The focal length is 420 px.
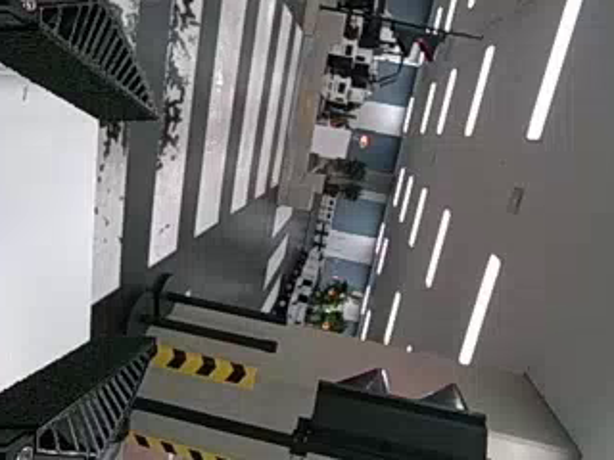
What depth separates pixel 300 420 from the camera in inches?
70.32

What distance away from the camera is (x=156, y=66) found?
219.0 cm

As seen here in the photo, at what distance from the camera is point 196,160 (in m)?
3.019

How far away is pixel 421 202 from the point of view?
8.691 m

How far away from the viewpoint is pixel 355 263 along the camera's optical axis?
15611 millimetres

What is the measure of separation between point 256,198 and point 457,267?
8.881 ft

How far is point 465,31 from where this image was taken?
772.5 centimetres

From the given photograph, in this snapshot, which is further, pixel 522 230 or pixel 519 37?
pixel 519 37

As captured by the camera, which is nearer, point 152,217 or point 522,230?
point 152,217

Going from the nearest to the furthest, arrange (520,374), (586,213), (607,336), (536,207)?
(607,336)
(586,213)
(520,374)
(536,207)

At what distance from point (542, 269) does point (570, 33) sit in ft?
6.660

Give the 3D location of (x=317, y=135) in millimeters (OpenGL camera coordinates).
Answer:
(217, 1980, -8656)

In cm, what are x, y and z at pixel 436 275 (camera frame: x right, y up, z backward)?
(196.4, -68.4, -632.7)

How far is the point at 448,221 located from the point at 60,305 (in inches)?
243.97

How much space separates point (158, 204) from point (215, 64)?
3.800ft

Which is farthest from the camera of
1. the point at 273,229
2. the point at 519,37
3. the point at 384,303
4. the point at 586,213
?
the point at 384,303

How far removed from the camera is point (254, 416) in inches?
101.55

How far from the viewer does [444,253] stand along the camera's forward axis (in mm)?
6098

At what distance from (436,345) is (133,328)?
4156 mm

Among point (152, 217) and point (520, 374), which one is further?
point (520, 374)

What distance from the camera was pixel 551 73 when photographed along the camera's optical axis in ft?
11.975

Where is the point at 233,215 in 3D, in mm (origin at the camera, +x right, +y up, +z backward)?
(-766, 150, -4315)

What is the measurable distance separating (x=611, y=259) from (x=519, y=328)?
3.683 ft
